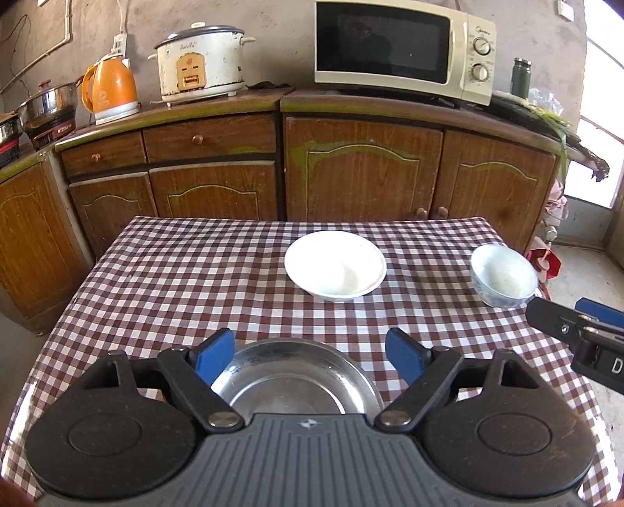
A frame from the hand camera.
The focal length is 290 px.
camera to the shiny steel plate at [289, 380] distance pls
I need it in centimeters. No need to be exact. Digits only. 32
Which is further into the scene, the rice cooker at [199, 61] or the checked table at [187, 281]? rice cooker
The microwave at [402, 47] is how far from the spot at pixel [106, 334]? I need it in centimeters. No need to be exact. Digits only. 83
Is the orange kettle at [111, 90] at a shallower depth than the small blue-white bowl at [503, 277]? No.
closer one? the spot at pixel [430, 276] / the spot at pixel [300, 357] spot at pixel [300, 357]
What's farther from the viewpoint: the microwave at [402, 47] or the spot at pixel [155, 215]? spot at pixel [155, 215]
